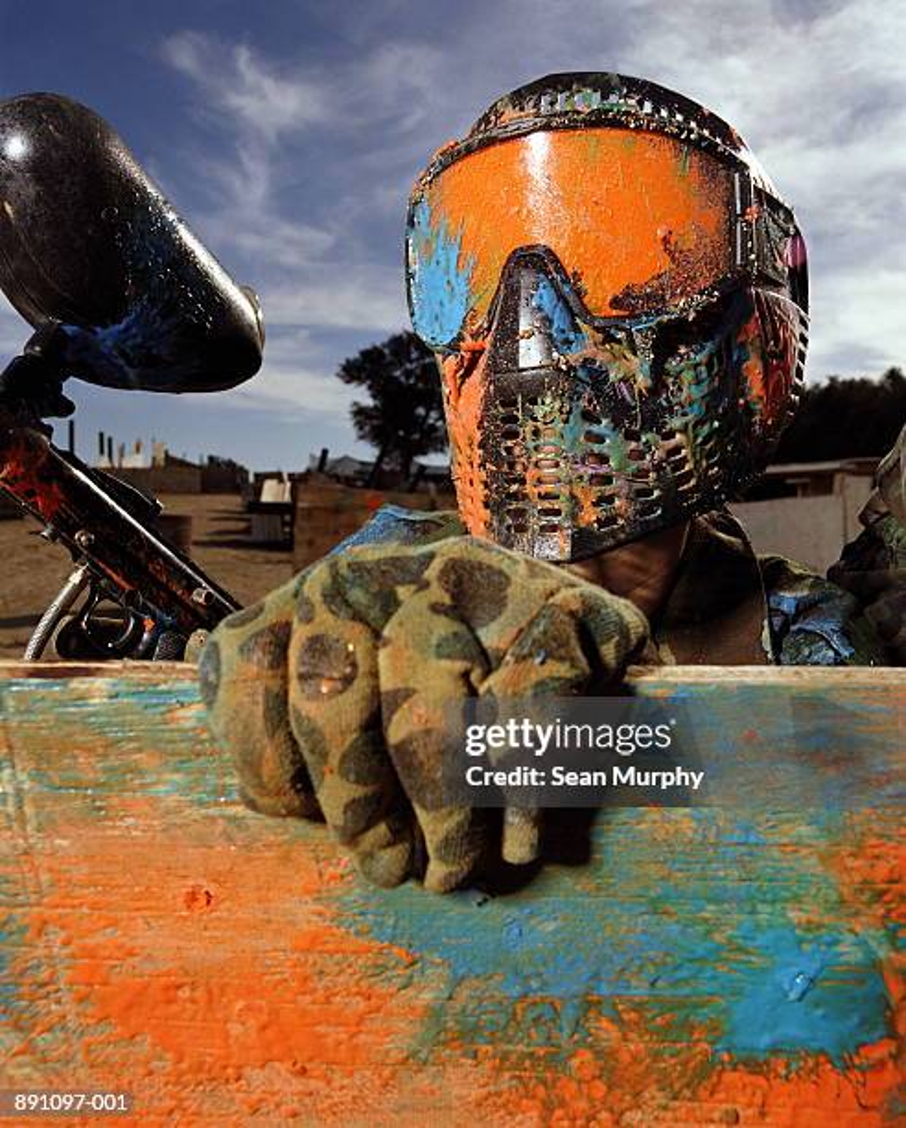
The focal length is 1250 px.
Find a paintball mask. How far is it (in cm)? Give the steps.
Pixel: (603, 314)
Endpoints: (595, 74), (614, 546)
Apparent size = √((614 − 595)² + (546 − 74)²) = 472 px
Actual size ≈ 27.0 cm
Distance from the camera = focal length × actual size / apparent size = 1250 × 27.0 / 472 = 71.5 cm
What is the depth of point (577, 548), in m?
0.708
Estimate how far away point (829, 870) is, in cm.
42.7
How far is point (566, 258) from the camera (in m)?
0.713
